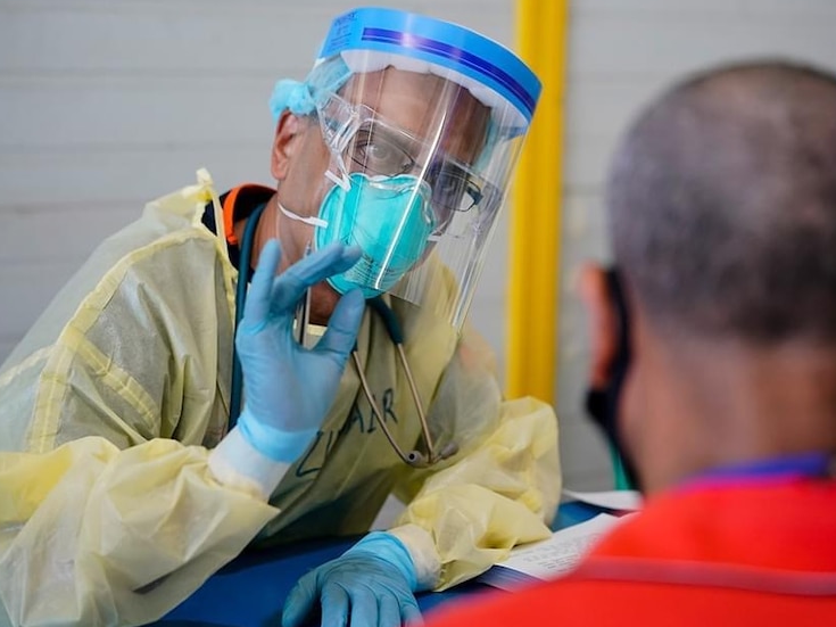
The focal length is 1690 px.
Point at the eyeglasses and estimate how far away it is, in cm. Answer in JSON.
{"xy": [402, 156], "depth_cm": 130.6}
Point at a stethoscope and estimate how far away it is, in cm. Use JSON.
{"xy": [357, 361], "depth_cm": 141.7}
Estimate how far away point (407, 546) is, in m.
1.309
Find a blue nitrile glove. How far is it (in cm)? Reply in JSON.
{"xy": [287, 363], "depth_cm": 119.1}
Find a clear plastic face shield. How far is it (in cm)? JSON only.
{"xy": [413, 151], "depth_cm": 130.6}
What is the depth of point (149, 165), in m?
1.810
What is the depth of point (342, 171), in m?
1.311
